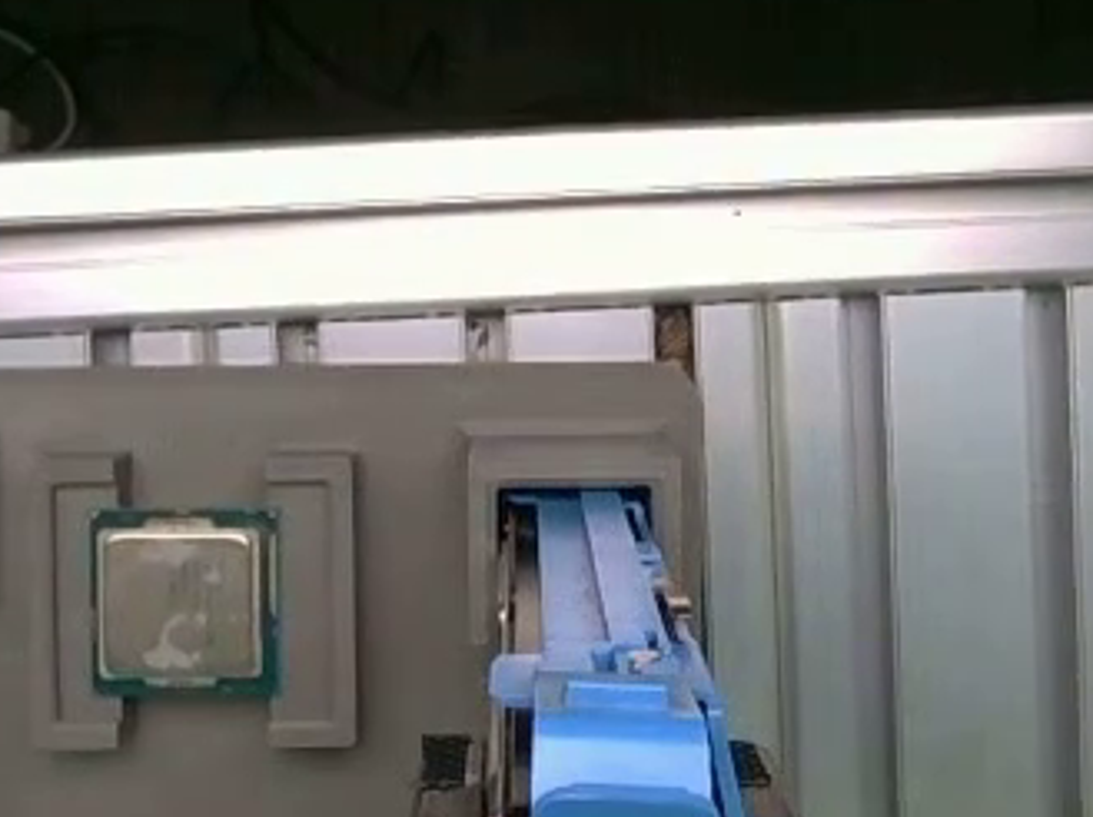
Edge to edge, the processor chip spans 0.035 m.
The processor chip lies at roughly 0.262 m from the camera.
